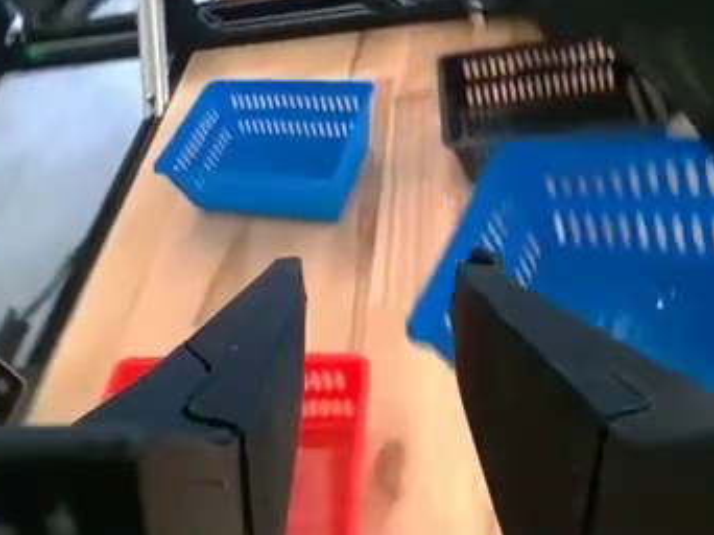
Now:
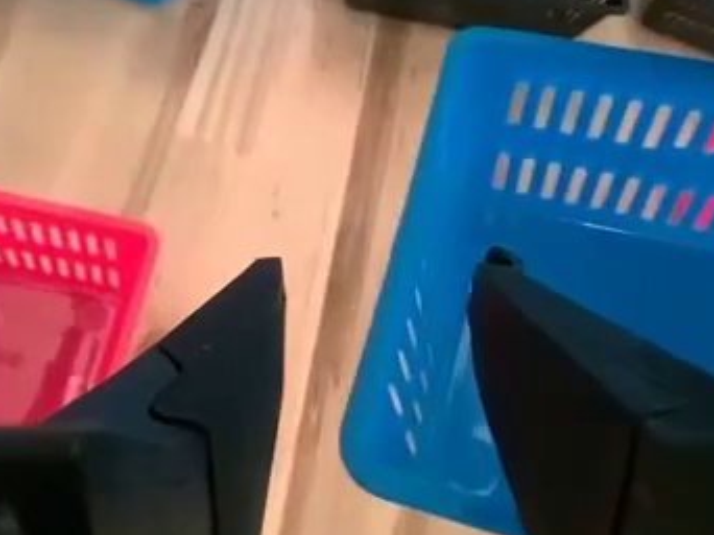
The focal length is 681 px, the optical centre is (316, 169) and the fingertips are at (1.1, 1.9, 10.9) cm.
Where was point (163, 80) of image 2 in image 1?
[353, 269]
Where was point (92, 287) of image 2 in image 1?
[338, 418]
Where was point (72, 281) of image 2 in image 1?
[320, 418]
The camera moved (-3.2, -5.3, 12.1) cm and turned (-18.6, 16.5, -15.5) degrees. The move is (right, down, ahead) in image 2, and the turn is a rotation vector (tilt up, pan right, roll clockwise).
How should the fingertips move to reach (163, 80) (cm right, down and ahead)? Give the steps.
In image 1: (353, 269)
Lens distortion: small
With the camera's turn undone = (353, 269) rotated by (18.6, -16.5, 15.5) degrees = (156, 26)
Disparity in y = 26 - 80 = -54 px
Pixels from centre = 26 - 169 = -143 px
Depth = (focal length × move down - pixels from centre × move ahead) / disparity = (681 × (-5.3) - (-143) × 12.1) / (-54) = (-3609.3 - (-1730.3)) / (-54) = -1879 / (-54) = 34.8 cm
Right of the camera = (x - centre x) × depth / focal length = (163 - 316) × 34.8 / 681 = -7.8 cm
Down from the camera = (y - centre y) × depth / focal length = (80 - 169) × 34.8 / 681 = -4.5 cm
From the fingertips = (right, down, depth) - fingertips = (-7.8, -4.5, 34.8) - (1.1, 1.9, 10.9) = (-8.9, -6.4, 23.9) cm
Is that point where the fingertips would close? no
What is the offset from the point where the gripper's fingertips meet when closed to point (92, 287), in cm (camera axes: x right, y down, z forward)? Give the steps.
In image 1: (338, 418)
Lens distortion: small
With the camera's turn undone = (338, 418) rotated by (18.6, -16.5, 15.5) degrees = (106, 164)
Disparity in y = 164 - 287 = -123 px
Pixels from centre = 164 - 169 = -5 px
Depth = (focal length × move down - pixels from centre × move ahead) / disparity = (681 × (-5.3) - (-5) × 12.1) / (-123) = (-3609.3 - (-60.5)) / (-123) = -3548.8 / (-123) = 28.9 cm
Right of the camera = (x - centre x) × depth / focal length = (92 - 316) × 28.9 / 681 = -9.5 cm
Down from the camera = (y - centre y) × depth / focal length = (287 - 169) × 28.9 / 681 = 5.0 cm
From the fingertips = (right, down, depth) - fingertips = (-9.5, 5.0, 28.9) - (1.1, 1.9, 10.9) = (-10.6, 3.1, 18.0) cm
Is that point where the fingertips would close? no
